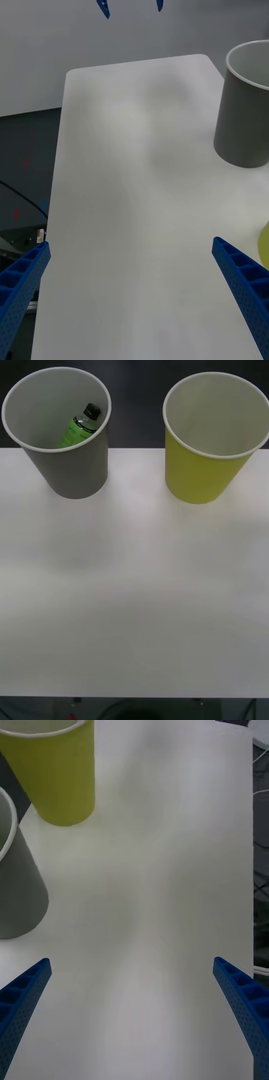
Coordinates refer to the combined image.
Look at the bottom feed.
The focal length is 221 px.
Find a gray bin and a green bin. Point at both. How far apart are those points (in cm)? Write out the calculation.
Gray bin: at (17, 882), depth ≈ 31.8 cm
Green bin: at (59, 776), depth ≈ 43.0 cm
Offset in the image plane ≈ 21.9 cm
Depth offset = 43.0 − 31.8 = 11.2 cm
Distance = √(offset in the image plane² + depth offset²) = √(21.9² + 11.2²) = 24.6 cm
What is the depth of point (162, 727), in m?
0.774
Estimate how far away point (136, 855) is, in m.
0.541
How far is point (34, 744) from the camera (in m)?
0.357
